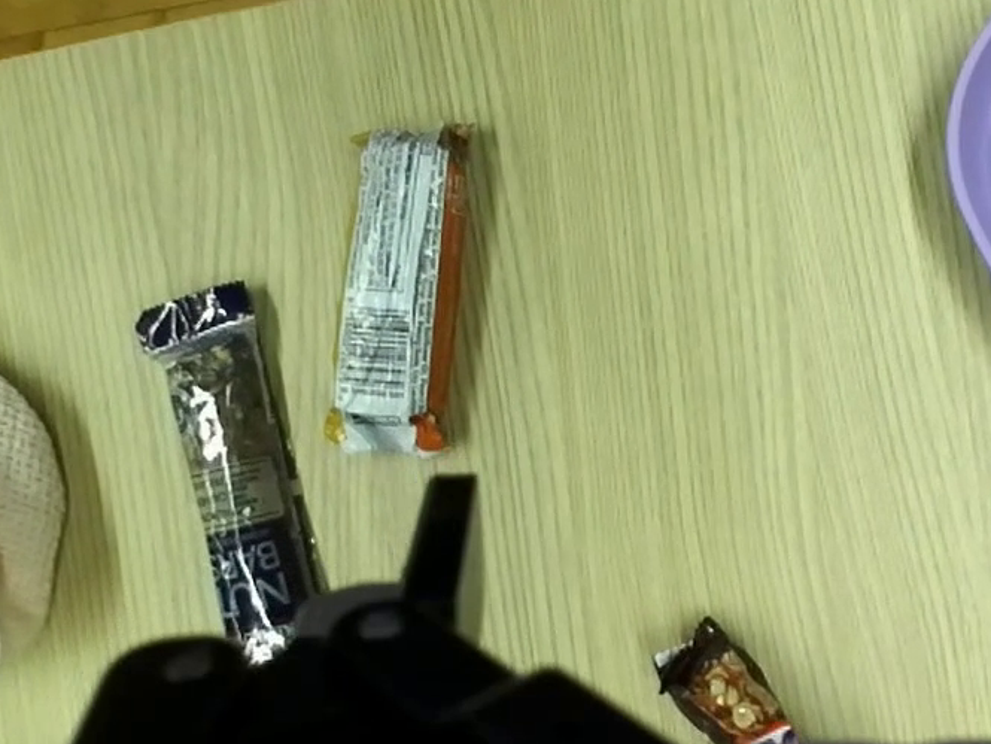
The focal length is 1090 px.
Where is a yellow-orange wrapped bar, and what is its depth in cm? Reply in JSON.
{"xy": [397, 287], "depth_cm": 39.0}
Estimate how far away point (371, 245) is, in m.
0.391
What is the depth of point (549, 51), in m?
0.409
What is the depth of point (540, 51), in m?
0.410
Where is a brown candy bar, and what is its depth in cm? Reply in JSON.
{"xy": [724, 691], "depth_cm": 38.1}
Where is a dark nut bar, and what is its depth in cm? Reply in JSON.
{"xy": [234, 461], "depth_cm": 40.7}
